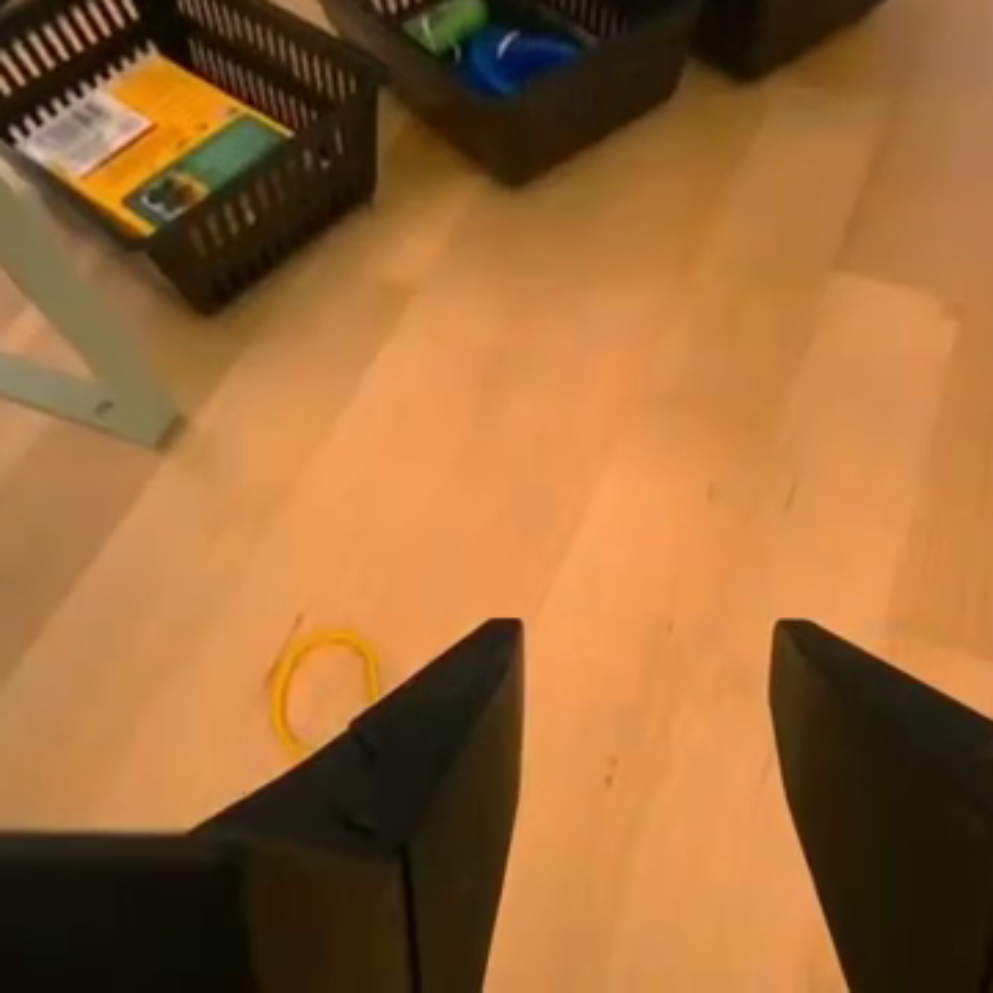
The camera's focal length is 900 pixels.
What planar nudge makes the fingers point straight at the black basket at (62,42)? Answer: 21.6 cm to the left and 11.0 cm up, roughly.
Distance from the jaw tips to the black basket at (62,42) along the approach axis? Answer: Around 30.6 cm forward.
